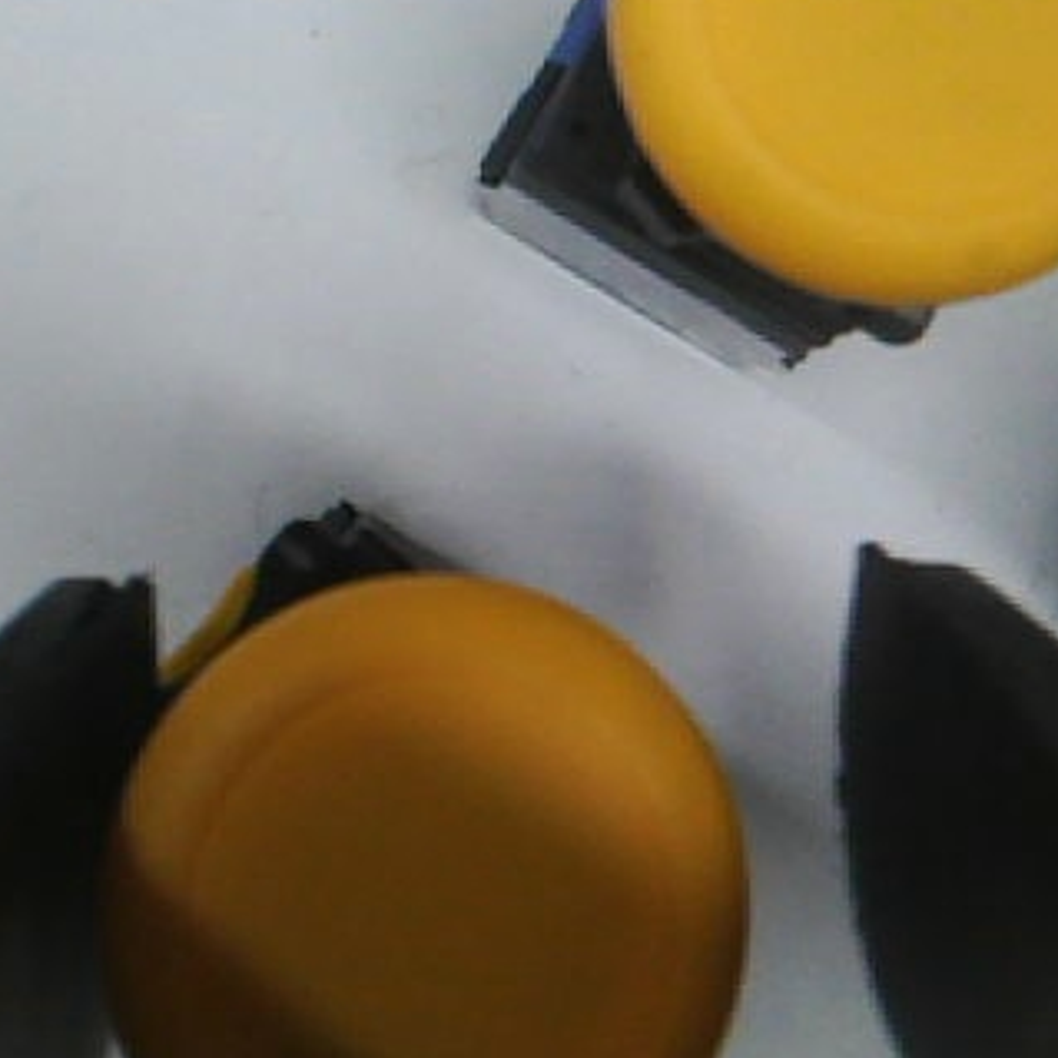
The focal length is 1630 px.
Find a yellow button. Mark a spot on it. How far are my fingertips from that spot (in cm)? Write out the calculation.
Where the fingertips would meet: pixel (487, 772), depth ≈ 11.6 cm
Yellow button: pixel (429, 873), depth ≈ 9.4 cm
Forward = object depth − fingertip depth = 9.4 − 11.6 = -2.2 cm
Right of the fingertips ≈ -0.3 cm
Down from the fingertips ≈ 0.0 cm
Straight-line distance = √(forward² + right² + down²) = √((-2.2)² + (-0.3)² + 0.0²) = 2.2 cm
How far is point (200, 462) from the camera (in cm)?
17.0
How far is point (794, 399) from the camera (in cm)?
17.8
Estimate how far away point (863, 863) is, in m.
0.109
